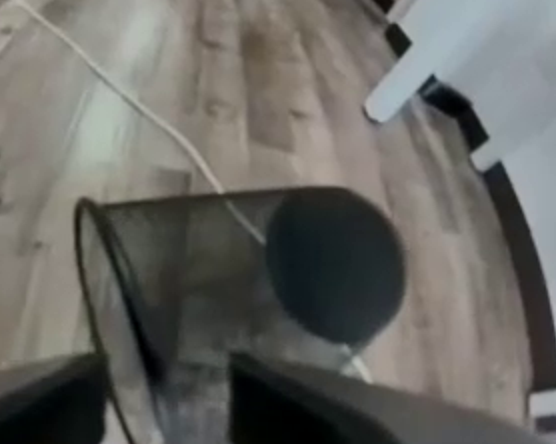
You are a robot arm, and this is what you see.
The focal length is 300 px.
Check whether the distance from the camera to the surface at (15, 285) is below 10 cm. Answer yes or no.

no

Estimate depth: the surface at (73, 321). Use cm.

27.2 cm from the camera.

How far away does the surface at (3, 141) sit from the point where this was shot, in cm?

About 29.2 cm from the camera.

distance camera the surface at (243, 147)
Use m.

About 0.518 m.

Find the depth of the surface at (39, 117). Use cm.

Depth: 33.7 cm.

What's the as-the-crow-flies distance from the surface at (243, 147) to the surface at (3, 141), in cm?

Estimated: 39.3 cm.

